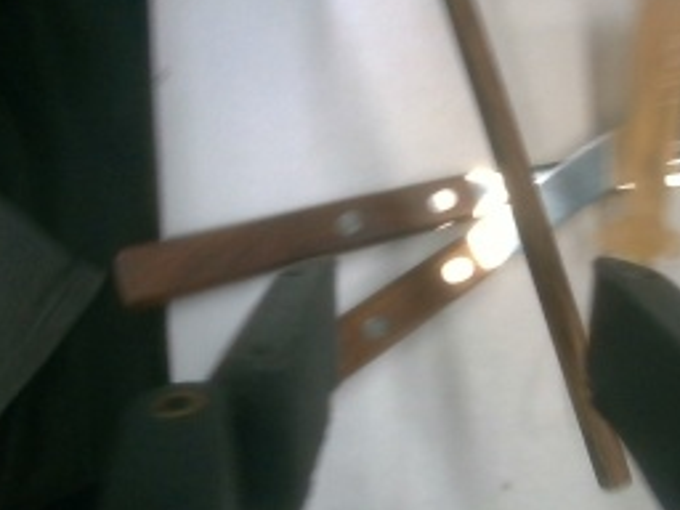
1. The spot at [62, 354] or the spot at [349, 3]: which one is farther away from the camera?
The spot at [62, 354].
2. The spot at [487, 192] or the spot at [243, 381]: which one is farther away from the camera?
The spot at [487, 192].
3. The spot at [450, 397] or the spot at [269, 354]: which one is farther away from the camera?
The spot at [450, 397].
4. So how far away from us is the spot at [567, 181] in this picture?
164 mm.
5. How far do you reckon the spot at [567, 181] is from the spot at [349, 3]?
84 mm.
